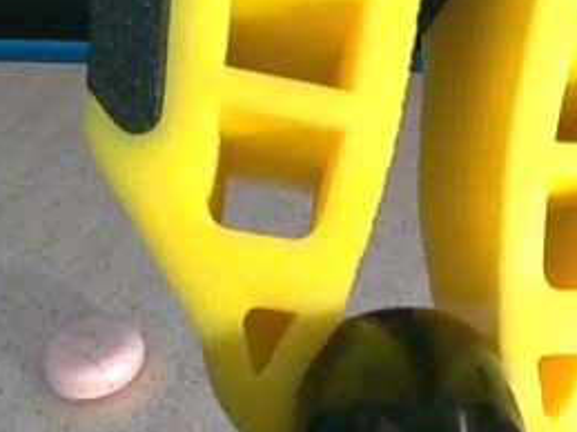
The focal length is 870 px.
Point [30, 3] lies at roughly 80.9cm from the camera.
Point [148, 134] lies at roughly 7.3cm from the camera.
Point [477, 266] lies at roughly 8.2cm from the camera.
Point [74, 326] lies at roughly 43.8cm from the camera.
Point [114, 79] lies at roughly 7.2cm from the camera.
